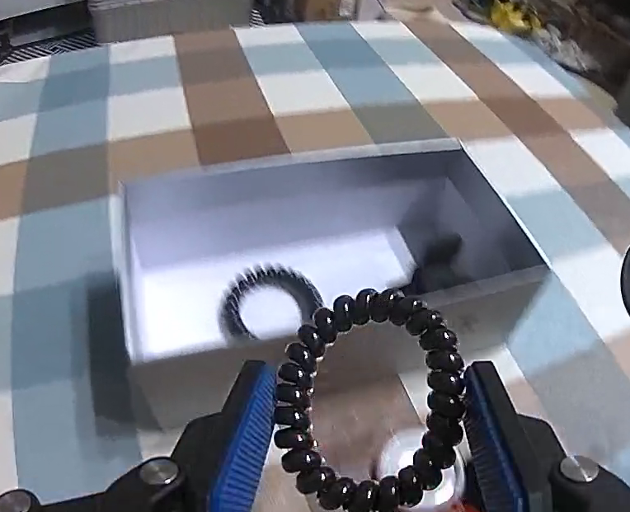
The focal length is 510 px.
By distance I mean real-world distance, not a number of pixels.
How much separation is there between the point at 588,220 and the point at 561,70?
0.27 meters

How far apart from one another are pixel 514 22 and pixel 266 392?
1.68 meters

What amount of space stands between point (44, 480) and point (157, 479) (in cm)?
16.1

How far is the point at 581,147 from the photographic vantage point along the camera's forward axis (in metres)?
0.40

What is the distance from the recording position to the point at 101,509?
6.8 cm

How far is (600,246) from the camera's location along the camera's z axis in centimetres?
31.6

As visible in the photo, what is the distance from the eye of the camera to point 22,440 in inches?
7.86

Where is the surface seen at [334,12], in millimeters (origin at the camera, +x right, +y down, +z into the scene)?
(44, -708, 1361)

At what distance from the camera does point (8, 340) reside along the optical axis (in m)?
0.23

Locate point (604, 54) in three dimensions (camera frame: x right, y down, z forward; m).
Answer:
(0.964, -0.688, 1.420)

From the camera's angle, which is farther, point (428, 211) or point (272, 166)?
point (428, 211)

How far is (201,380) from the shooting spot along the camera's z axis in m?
0.19

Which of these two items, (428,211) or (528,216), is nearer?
(428,211)

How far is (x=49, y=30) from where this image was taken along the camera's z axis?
139.8cm

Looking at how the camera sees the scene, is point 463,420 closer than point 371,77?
Yes

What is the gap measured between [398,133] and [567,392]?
229 millimetres

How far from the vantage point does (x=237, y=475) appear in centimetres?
8.5
